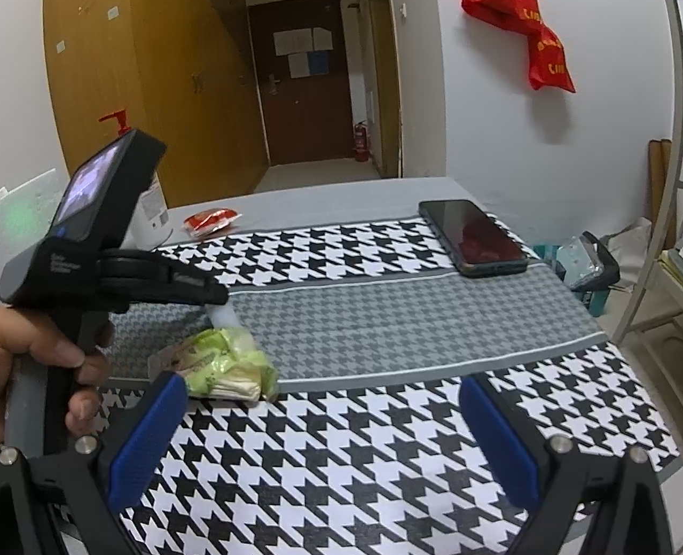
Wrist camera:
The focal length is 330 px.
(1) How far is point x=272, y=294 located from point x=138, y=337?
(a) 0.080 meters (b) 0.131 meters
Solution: b
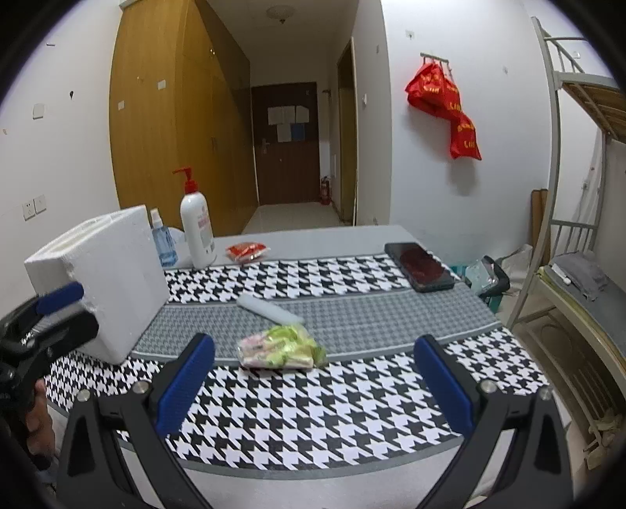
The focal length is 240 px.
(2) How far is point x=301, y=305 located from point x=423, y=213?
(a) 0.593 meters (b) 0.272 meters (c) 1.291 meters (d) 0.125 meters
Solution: c
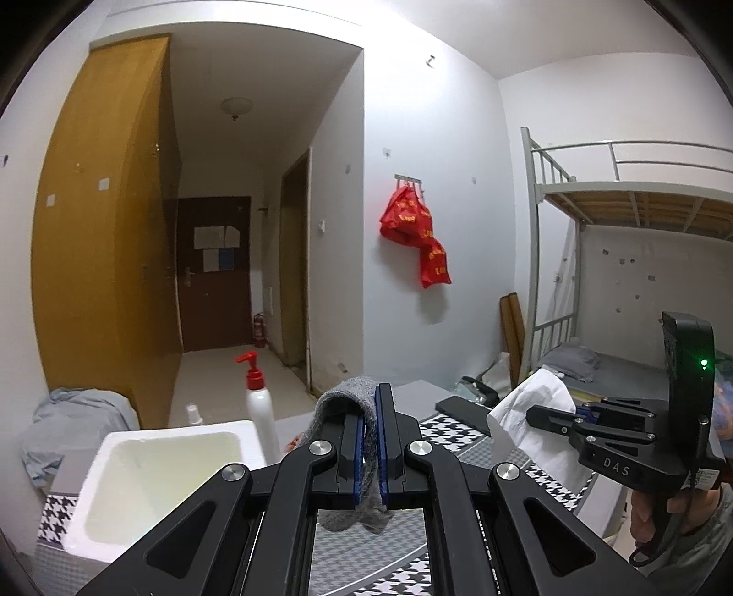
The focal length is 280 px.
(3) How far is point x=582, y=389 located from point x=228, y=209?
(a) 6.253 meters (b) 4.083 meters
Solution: b
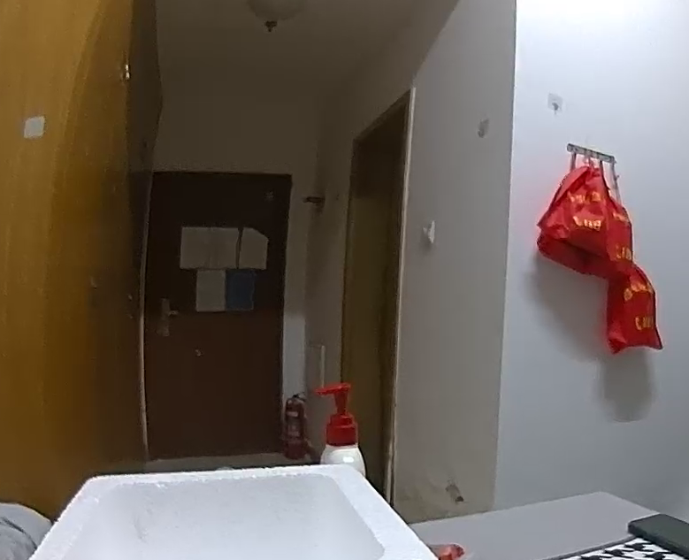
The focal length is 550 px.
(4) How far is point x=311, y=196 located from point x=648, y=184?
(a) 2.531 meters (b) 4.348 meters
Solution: a
